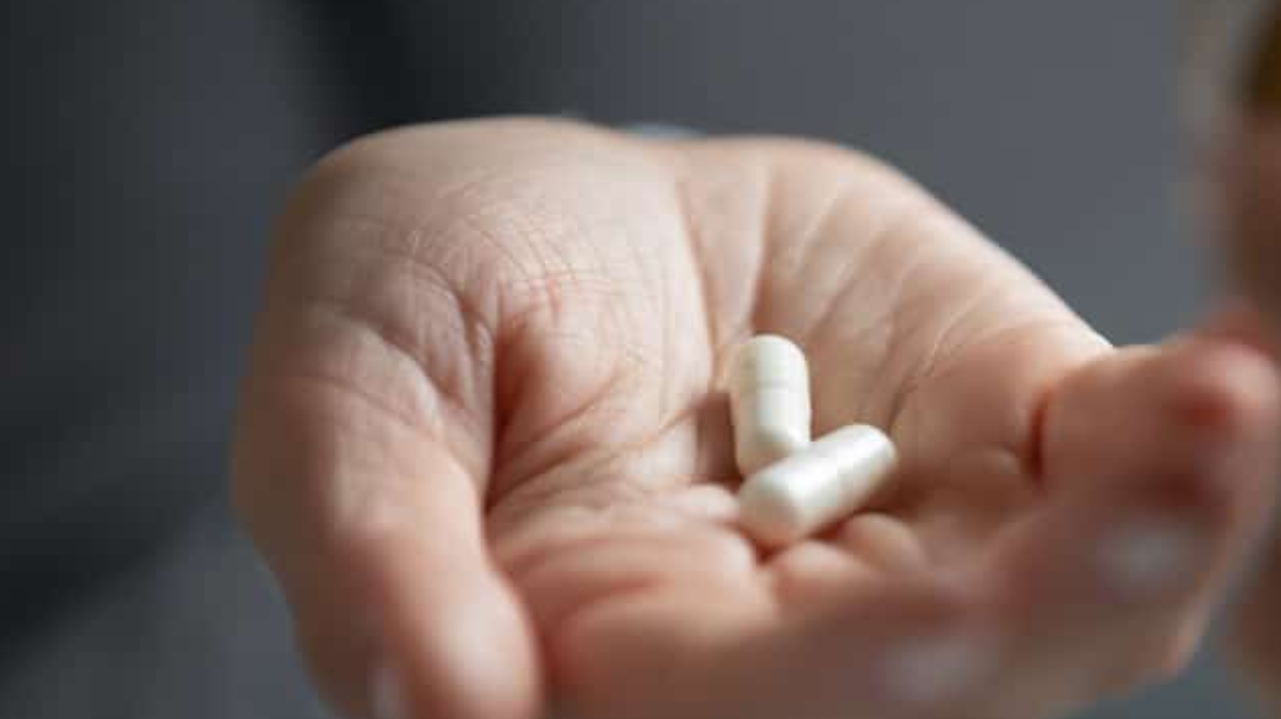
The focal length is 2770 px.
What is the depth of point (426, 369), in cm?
33.5
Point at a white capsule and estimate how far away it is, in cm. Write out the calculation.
Position in the image: (817, 485)
Endpoints: (742, 527), (892, 444)
Size in the image = sqrt((892 - 742)^2 + (527 - 444)^2) = 171 px
Physical size: about 2.0 cm
Depth = focal length * physical size / size in the image = 2770 * 2.0 / 171 = 32.4 cm
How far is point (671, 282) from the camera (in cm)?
38.0
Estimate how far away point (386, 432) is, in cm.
31.9
